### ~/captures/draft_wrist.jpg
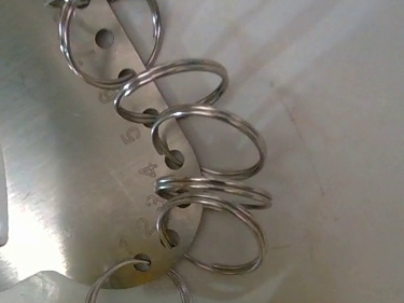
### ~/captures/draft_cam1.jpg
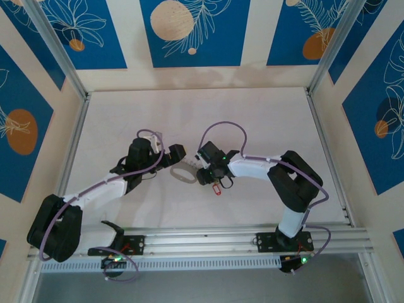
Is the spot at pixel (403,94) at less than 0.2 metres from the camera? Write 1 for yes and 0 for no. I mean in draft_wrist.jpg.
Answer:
1
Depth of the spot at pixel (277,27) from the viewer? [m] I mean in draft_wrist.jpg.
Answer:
0.09
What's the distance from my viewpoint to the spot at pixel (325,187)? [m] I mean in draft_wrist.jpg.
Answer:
0.09
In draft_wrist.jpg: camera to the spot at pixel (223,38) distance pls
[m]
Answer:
0.09
